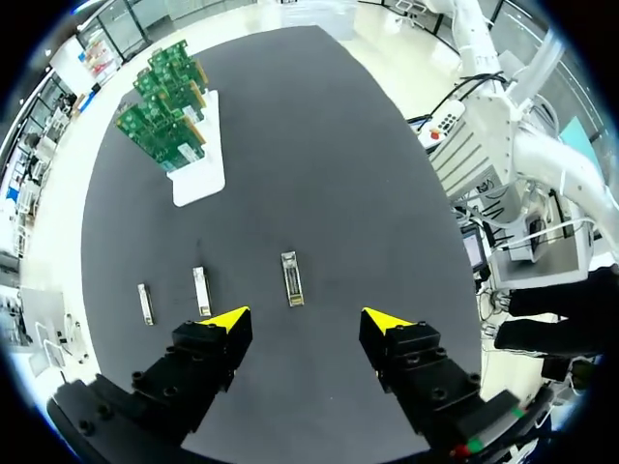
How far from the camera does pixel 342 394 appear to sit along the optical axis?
183 mm

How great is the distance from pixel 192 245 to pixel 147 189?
14.5 centimetres

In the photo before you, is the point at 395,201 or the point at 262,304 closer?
the point at 262,304

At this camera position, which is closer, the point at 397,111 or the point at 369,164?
the point at 369,164

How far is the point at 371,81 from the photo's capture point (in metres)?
0.294

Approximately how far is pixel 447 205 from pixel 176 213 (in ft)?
1.227

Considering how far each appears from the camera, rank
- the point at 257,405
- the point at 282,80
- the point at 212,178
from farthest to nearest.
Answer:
the point at 282,80 → the point at 212,178 → the point at 257,405

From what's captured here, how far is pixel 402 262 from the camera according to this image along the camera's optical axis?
8.64 inches

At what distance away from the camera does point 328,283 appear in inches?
8.46

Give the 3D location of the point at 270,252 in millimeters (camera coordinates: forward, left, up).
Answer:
(223, 46, -19)

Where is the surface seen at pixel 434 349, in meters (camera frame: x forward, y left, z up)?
(0.067, -0.054, -0.050)

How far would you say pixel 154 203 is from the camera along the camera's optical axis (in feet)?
0.781

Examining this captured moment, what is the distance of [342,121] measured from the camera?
0.874 ft

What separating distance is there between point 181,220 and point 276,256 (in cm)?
14.2

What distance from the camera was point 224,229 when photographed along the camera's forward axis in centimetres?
22.9

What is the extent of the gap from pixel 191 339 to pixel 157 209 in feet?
0.859

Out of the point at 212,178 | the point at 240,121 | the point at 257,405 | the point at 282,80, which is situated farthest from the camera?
the point at 282,80

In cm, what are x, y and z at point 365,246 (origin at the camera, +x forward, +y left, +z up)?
(22.4, -6.0, -1.3)

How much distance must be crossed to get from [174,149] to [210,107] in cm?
16.4

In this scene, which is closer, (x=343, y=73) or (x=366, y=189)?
(x=366, y=189)

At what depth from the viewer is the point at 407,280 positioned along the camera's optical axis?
21.4 centimetres

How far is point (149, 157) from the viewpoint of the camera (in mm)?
260

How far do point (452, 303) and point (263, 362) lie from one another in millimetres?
242
